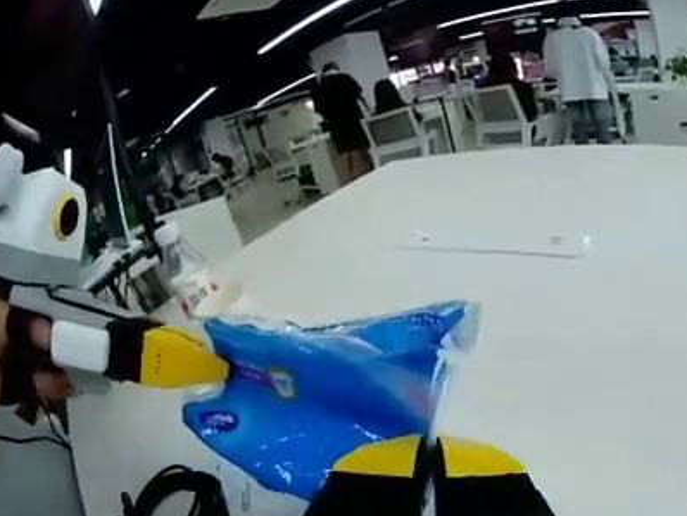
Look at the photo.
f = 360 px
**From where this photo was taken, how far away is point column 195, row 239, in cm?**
The depth is 211.2 cm.

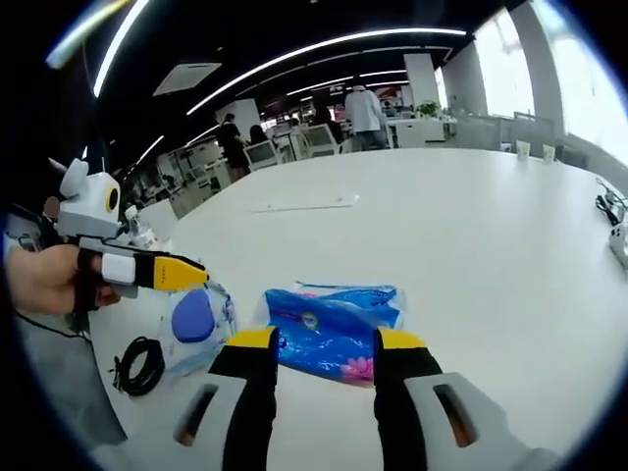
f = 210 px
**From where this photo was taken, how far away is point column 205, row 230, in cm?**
The depth is 53.3 cm.

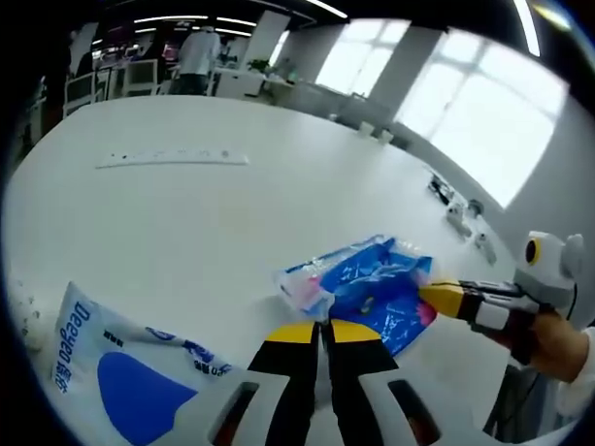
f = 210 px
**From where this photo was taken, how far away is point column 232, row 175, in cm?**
The depth is 31.0 cm.

